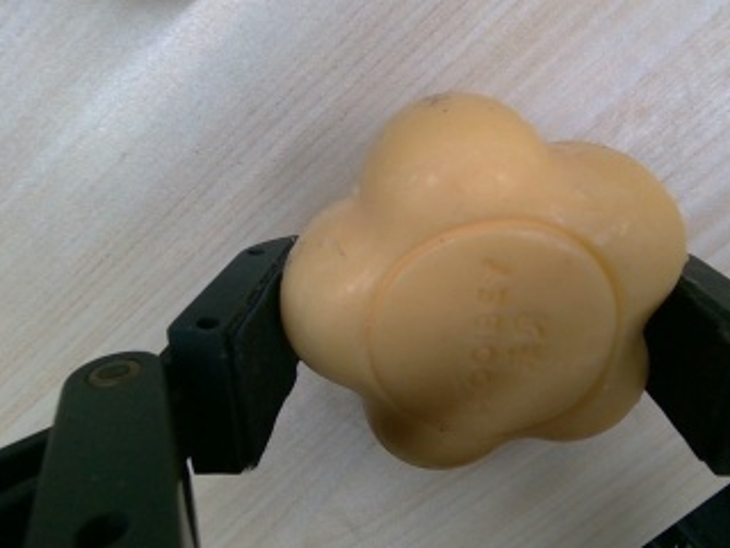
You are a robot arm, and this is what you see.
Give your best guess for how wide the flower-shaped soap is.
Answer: ~6.2 cm.
